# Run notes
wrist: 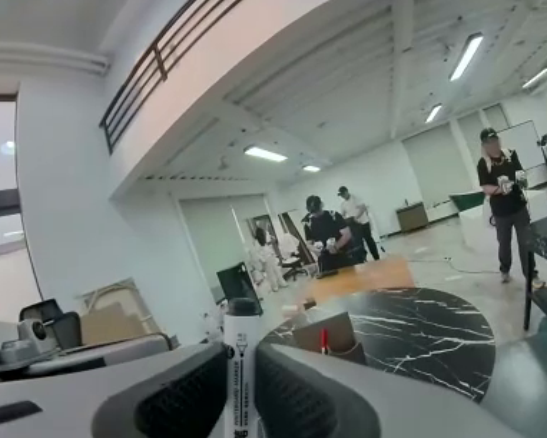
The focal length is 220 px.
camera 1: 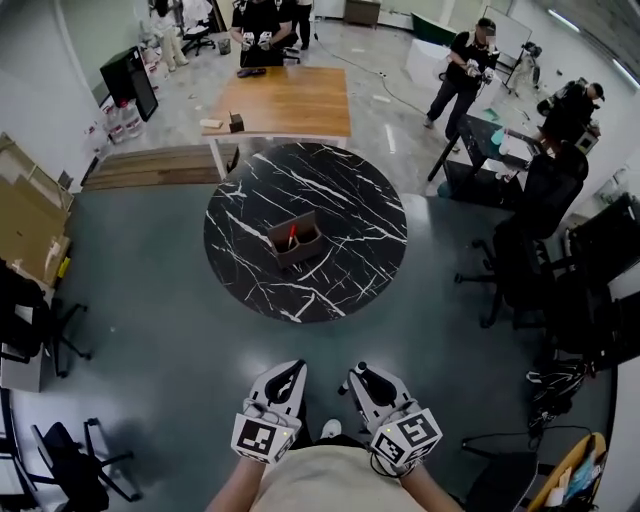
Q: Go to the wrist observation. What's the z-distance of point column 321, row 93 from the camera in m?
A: 2.87m
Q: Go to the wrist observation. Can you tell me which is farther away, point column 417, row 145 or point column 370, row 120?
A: point column 417, row 145
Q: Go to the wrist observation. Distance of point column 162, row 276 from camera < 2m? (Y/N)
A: N
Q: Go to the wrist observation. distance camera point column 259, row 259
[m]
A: 5.20m
